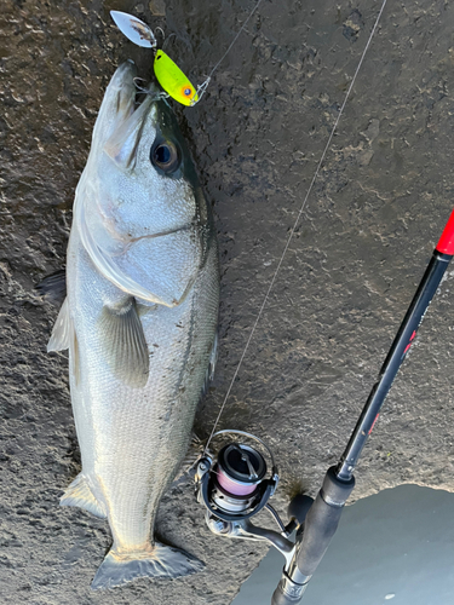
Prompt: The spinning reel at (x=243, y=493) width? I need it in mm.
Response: 85

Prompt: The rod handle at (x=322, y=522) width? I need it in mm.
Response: 30

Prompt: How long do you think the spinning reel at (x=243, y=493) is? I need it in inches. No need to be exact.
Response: 6

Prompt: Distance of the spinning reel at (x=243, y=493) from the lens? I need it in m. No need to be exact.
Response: 0.46

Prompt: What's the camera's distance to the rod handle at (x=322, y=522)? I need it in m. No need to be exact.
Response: 0.46

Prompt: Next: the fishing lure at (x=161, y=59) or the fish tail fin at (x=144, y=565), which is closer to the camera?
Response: fishing lure

